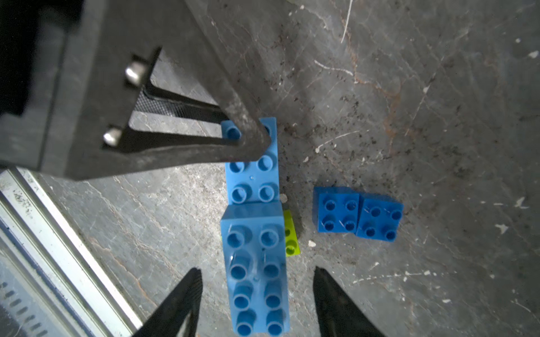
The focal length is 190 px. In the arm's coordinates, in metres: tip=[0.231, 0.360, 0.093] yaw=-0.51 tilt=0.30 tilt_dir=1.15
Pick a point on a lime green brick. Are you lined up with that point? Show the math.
Lime green brick: pixel (291, 241)
Where the gripper would land: (261, 277)
Offset right in the picture ≈ 0.023 m
Offset up in the picture ≈ -0.017 m (as if seen from straight overhead; perspective puts the point's pixel above the landing spot)
Picture right, in the arm's axes = (cos(yaw), sin(yaw)) = (cos(-0.51), sin(-0.51)) = (0.873, -0.488)
Picture up, in the arm's axes = (-sin(yaw), cos(yaw)) = (0.488, 0.873)
Move = offset right × picture right + offset up × picture up = 0.023 × (0.873, -0.488) + (-0.017) × (0.488, 0.873) = (0.012, -0.026) m
Goal = tip + move = (0.231, 0.360) + (0.012, -0.026) = (0.243, 0.334) m
Distance to move = √(0.012² + (-0.026)²) = 0.029 m
Lined up (within 0.02 m)? 0.029 ≥ 0.02, so no
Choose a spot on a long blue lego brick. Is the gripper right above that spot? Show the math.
Long blue lego brick: pixel (252, 222)
Where the gripper would land: (261, 277)
Offset right in the picture ≈ -0.005 m
Offset up in the picture ≈ 0.027 m
Picture right, in the arm's axes = (cos(yaw), sin(yaw)) = (cos(-0.51), sin(-0.51)) = (0.873, -0.488)
Picture up, in the arm's axes = (-sin(yaw), cos(yaw)) = (0.488, 0.873)
Move = offset right × picture right + offset up × picture up = -0.005 × (0.873, -0.488) + 0.027 × (0.488, 0.873) = (0.009, 0.026) m
Goal = tip + move = (0.231, 0.360) + (0.009, 0.026) = (0.240, 0.386) m
Distance to move = √(0.009² + 0.026²) = 0.028 m
Lined up (within 0.02 m)? 0.028 ≥ 0.02, so no
